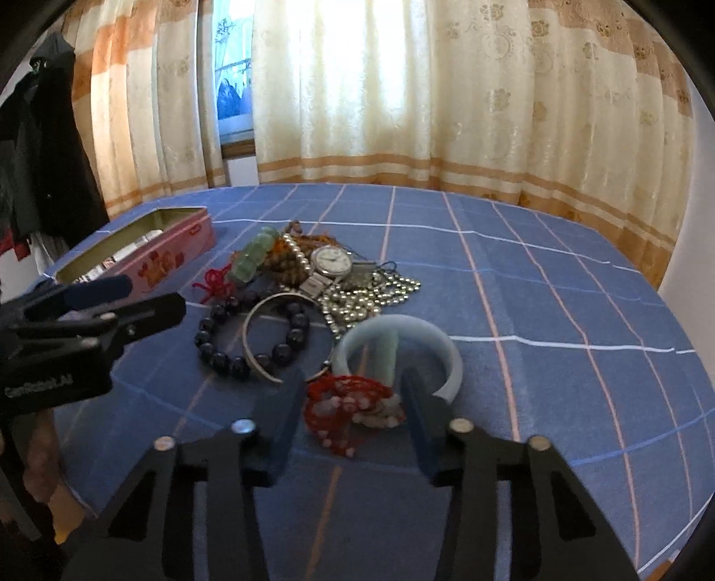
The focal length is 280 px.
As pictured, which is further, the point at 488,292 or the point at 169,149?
the point at 169,149

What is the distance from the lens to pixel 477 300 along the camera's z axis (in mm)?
202

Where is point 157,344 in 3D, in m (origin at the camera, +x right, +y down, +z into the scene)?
(-0.143, 0.030, 0.165)

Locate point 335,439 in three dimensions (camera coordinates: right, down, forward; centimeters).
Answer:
(-0.6, 6.2, 11.5)

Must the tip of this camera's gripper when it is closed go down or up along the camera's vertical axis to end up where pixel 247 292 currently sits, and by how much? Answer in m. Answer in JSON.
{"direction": "up", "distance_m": 0.045}

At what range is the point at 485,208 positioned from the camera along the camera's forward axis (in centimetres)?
39.4

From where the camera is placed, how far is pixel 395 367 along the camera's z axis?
6.03 inches

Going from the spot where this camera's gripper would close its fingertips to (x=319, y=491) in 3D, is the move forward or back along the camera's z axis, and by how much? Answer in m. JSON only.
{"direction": "back", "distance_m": 0.032}

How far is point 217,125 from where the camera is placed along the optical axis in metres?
0.73

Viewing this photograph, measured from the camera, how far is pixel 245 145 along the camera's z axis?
32.17 inches

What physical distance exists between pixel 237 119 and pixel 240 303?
101.0 centimetres

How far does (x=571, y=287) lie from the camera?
0.716 feet

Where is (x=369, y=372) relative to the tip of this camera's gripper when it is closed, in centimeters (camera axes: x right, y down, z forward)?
(1.0, 0.1, 1.7)

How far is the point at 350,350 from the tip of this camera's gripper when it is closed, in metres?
0.03

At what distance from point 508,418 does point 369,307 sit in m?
0.12

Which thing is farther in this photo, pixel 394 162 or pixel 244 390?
pixel 394 162

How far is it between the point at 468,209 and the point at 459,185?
0.41 m

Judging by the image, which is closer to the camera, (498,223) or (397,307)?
(397,307)

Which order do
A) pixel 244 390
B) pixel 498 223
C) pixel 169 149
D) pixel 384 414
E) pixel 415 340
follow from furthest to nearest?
pixel 169 149 → pixel 498 223 → pixel 415 340 → pixel 244 390 → pixel 384 414

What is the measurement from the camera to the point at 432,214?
355 millimetres

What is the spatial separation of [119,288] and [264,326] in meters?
0.12

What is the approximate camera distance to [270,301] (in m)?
0.20

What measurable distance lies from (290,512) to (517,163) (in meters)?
0.88

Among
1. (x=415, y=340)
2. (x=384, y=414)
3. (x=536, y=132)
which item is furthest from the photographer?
(x=536, y=132)

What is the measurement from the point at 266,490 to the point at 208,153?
3.332 feet

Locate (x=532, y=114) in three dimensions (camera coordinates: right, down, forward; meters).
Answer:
(0.533, -0.551, 0.512)

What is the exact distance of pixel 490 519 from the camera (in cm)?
3.9
